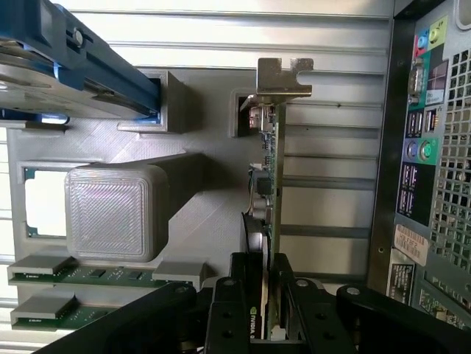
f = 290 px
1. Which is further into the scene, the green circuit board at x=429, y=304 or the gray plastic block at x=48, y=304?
the gray plastic block
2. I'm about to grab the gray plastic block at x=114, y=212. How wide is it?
29 mm
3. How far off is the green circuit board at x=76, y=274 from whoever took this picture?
222 mm
